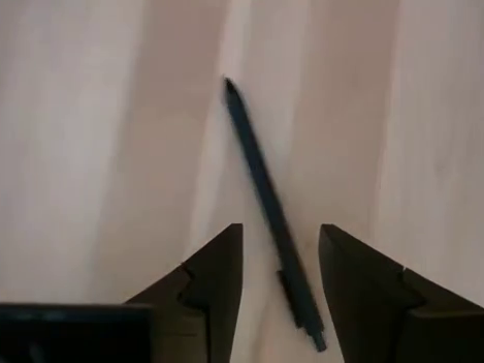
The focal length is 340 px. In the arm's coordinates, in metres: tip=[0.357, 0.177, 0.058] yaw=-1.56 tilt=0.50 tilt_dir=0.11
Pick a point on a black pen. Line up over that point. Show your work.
Black pen: pixel (267, 202)
Where the gripper would land: (278, 236)
Offset right in the image ≈ -0.006 m
Offset up in the image ≈ 0.017 m
Image right, in the arm's axes = (cos(yaw), sin(yaw)) = (cos(-1.56), sin(-1.56)) = (0.011, -1.000)
Image up, in the arm's axes = (-sin(yaw), cos(yaw)) = (1.000, 0.011)
Move = offset right × image right + offset up × image up = -0.006 × (0.011, -1.000) + 0.017 × (1.000, 0.011) = (0.017, 0.006) m
New position = tip + move = (0.357, 0.177) + (0.017, 0.006) = (0.374, 0.183) m
Distance to move = √(0.017² + 0.006²) = 0.018 m
Lined up before moving (within 0.02 m)? 0.018 < 0.02, so yes
